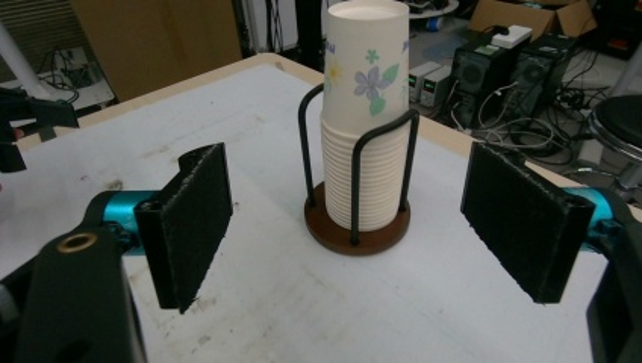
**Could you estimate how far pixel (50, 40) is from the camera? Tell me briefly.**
Pixel (50, 40) is at a depth of 1.852 m.

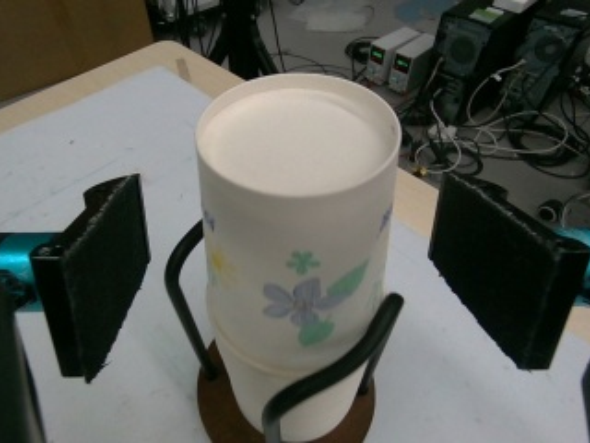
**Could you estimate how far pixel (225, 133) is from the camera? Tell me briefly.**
Pixel (225, 133) is at a depth of 0.105 m.

